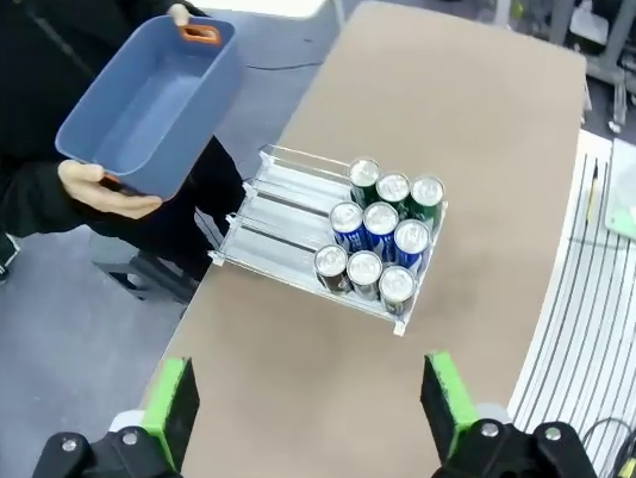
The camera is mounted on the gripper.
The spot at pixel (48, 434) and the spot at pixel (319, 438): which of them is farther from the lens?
The spot at pixel (48, 434) lies farther out.
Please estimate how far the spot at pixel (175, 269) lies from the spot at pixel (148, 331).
The distance is about 0.36 m.
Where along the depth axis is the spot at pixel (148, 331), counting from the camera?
Estimated at 1.74 m.
